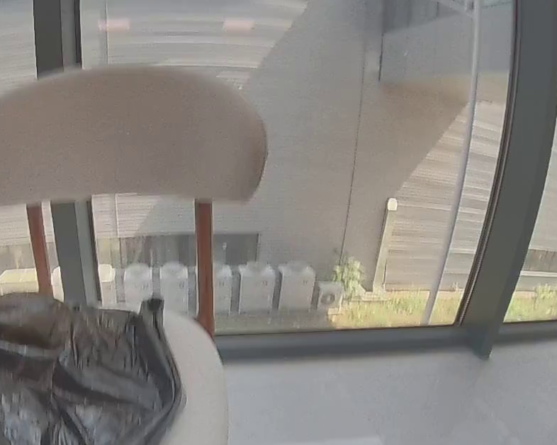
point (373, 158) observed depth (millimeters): 1185
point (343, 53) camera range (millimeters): 1100
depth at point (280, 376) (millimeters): 1086
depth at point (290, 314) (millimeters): 1190
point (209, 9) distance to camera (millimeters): 964
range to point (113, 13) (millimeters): 887
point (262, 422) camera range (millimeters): 877
